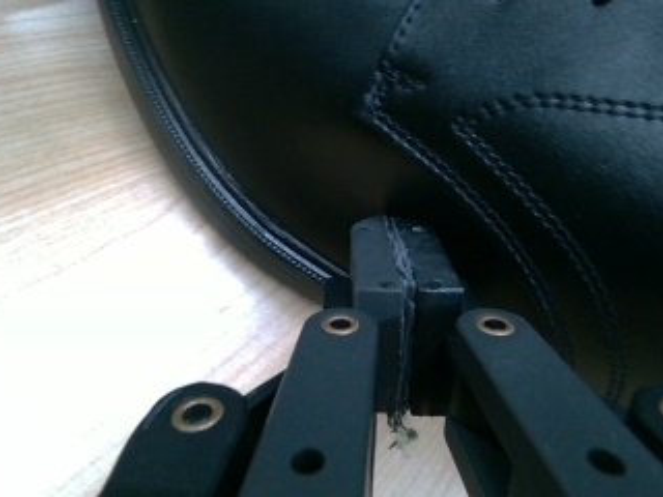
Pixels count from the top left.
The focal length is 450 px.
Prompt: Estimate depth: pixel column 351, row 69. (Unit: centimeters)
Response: About 8.7 centimeters.

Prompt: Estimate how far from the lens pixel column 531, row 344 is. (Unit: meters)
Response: About 0.067 meters.

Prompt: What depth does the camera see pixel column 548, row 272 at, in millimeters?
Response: About 85 millimeters.

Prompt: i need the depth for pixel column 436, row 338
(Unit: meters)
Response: About 0.081 meters.

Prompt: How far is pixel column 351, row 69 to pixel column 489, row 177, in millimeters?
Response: About 34 millimeters.

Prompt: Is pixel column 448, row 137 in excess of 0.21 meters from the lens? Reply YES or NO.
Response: NO.

